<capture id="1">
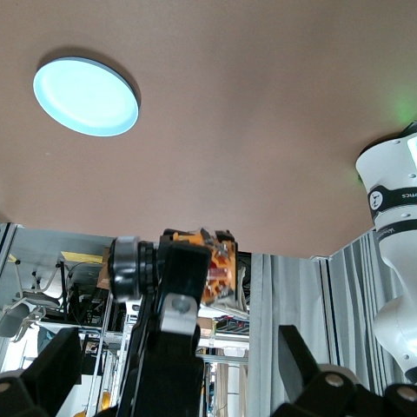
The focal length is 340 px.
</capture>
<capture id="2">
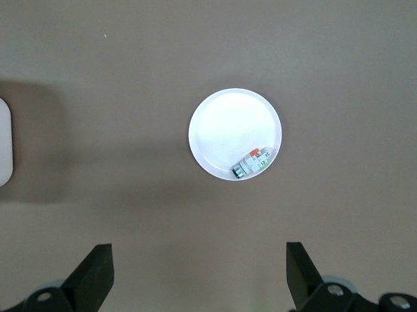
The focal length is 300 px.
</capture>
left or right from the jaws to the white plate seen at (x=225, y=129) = Right
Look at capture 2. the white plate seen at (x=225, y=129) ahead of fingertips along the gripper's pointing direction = 44.0 cm
